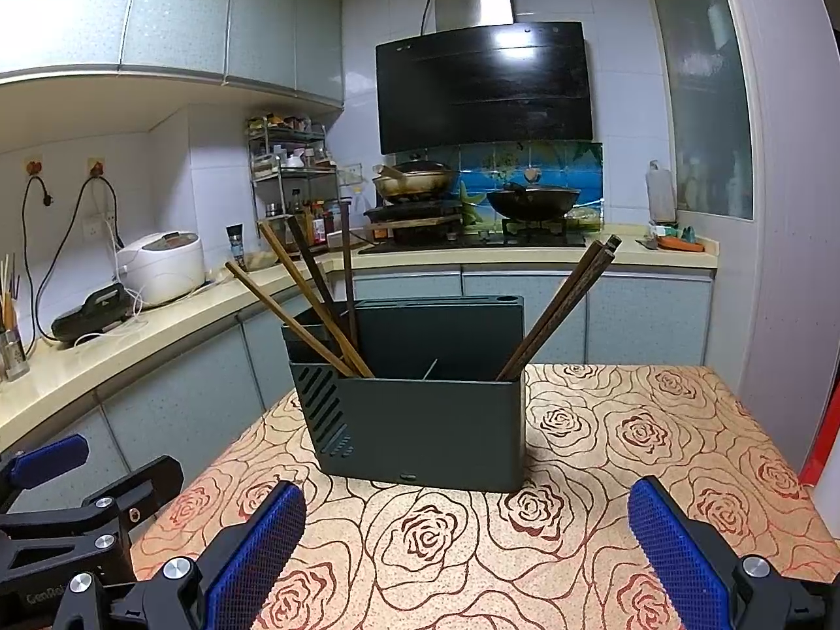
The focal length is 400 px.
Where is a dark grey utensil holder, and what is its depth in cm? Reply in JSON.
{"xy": [432, 419], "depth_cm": 33.3}
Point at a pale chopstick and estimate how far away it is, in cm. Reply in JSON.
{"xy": [268, 302], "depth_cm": 29.0}
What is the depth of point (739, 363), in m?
0.83
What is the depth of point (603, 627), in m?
0.21
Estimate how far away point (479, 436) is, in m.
0.33
